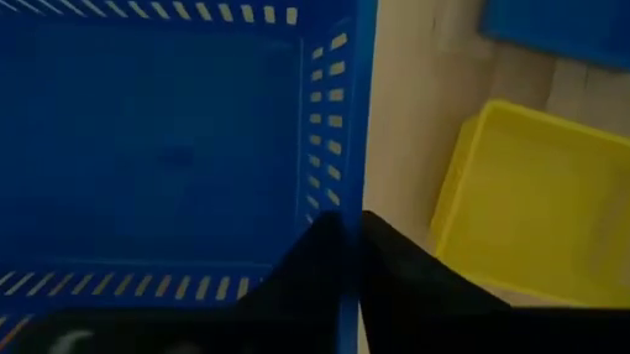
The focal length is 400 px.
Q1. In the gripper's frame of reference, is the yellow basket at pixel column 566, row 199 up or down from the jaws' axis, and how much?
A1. Down 7.5cm

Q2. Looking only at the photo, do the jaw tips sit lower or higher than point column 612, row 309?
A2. Higher

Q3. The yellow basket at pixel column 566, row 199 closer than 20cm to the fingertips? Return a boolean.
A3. False

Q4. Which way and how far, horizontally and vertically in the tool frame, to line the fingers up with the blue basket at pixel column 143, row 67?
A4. Left 8.7cm; up 3.5cm

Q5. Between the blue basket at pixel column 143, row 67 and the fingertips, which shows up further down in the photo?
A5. The fingertips

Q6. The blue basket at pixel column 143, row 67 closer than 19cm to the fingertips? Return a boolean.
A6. True

